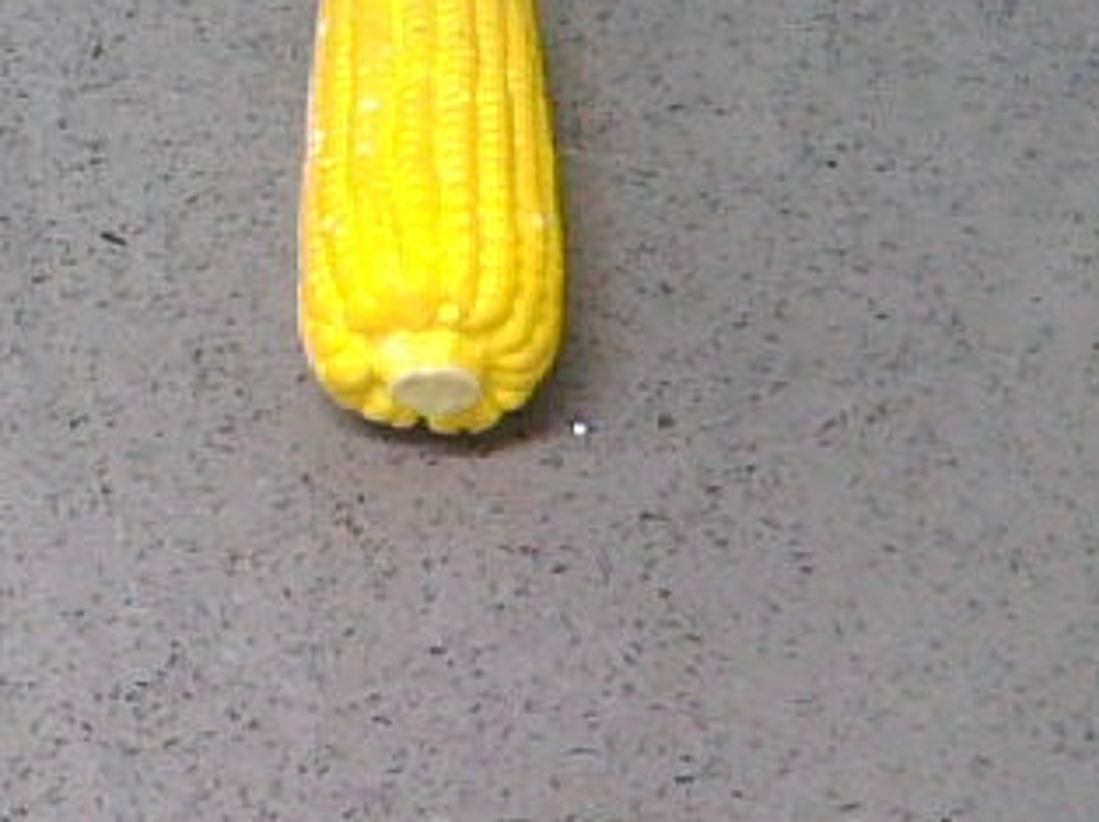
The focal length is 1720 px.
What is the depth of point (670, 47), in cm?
41.4
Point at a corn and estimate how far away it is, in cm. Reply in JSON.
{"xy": [432, 127], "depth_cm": 33.5}
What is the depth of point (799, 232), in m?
0.379
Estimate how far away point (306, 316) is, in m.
0.333
